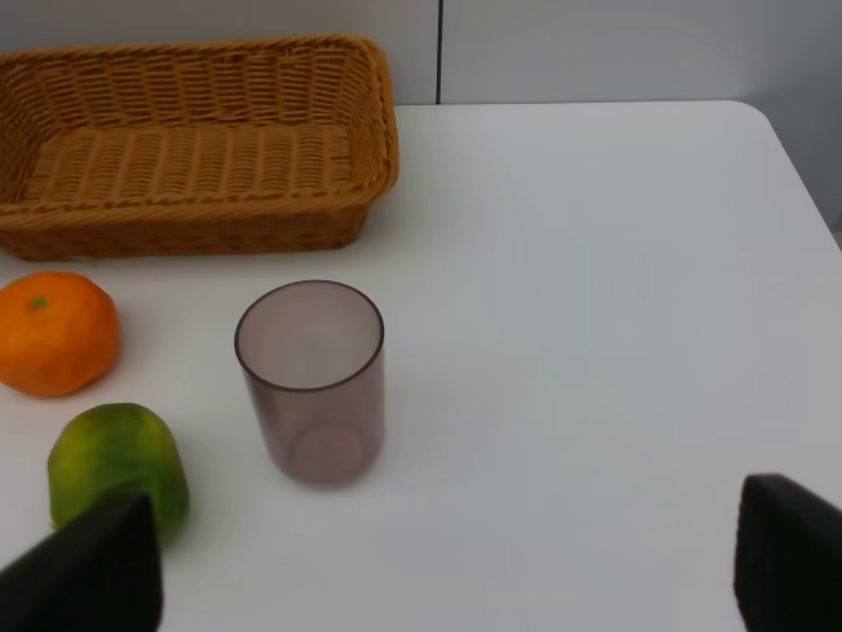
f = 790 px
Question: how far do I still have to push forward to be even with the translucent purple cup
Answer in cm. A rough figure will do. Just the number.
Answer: 27

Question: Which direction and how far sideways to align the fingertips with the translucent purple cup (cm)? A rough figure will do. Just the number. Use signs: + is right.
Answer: -6

